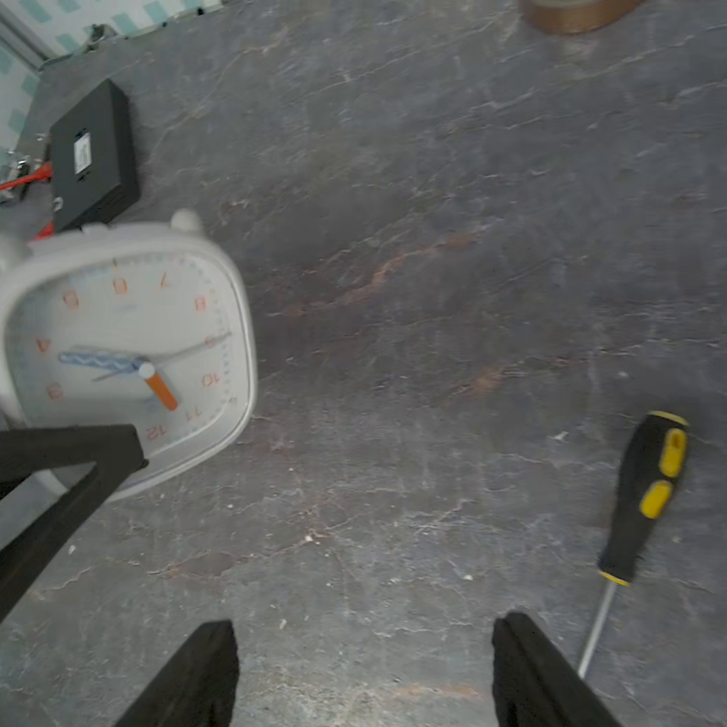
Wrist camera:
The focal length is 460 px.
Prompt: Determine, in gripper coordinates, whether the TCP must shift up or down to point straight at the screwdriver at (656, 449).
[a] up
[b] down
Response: b

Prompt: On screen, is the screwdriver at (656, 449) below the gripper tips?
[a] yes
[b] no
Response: b

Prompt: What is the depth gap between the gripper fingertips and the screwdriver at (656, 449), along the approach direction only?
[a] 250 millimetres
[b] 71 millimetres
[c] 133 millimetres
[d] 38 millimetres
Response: c

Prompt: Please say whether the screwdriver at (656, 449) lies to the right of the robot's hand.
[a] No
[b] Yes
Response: b

